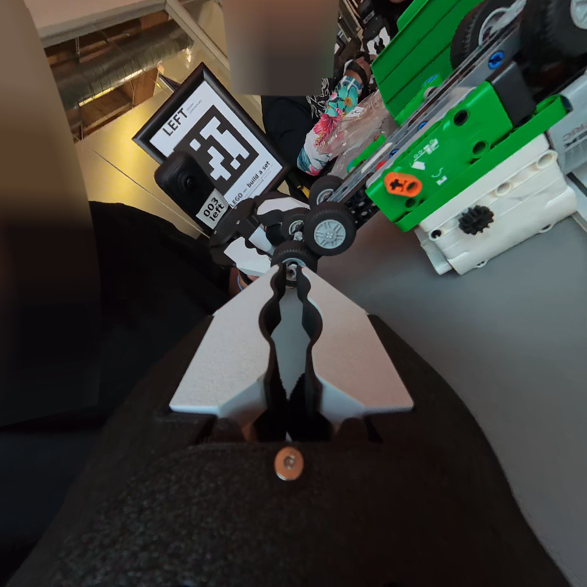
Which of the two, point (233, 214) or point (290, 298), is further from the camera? I'd go with point (290, 298).
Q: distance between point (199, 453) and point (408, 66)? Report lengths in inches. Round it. Around 18 in, point to point.
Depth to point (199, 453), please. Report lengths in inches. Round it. It's roughly 2 in from the lens.
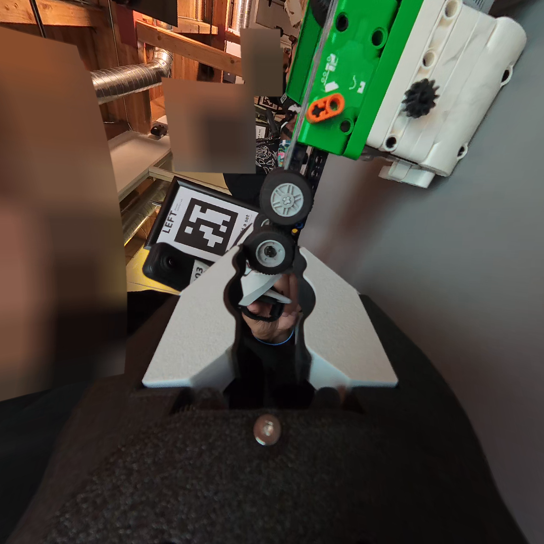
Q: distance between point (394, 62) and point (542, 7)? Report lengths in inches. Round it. Around 3 in, point to point.
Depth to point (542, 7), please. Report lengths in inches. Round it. It's roughly 4 in from the lens.
